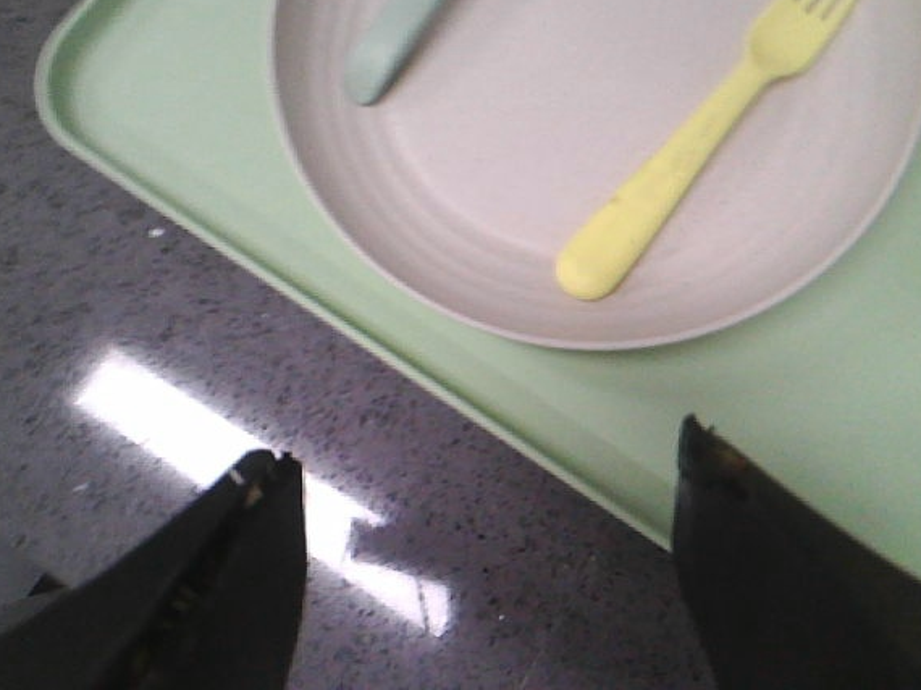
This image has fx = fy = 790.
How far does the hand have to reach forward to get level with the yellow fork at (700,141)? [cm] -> Looks like 18.8 centimeters.
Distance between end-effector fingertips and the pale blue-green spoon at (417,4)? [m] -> 0.220 meters in a straight line.
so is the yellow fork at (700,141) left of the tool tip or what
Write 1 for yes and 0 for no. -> 0
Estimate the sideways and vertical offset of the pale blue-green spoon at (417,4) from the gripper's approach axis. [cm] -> Move the gripper 2.3 centimeters to the left and 6.4 centimeters up.
